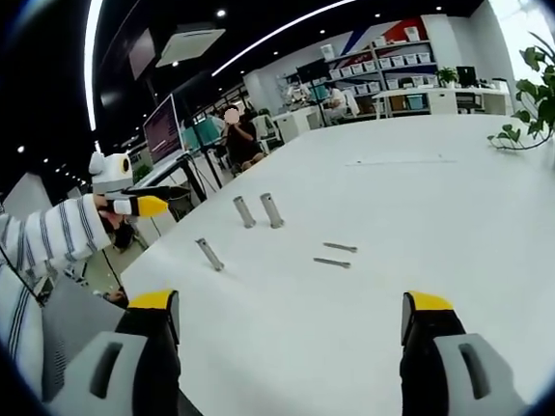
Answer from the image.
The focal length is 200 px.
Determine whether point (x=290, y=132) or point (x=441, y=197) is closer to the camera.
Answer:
point (x=441, y=197)
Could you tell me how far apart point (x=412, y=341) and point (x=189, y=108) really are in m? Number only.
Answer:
2.1
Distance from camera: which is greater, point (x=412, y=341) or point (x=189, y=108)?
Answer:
point (x=189, y=108)
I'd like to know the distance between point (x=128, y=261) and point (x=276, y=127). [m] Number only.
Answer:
3.3
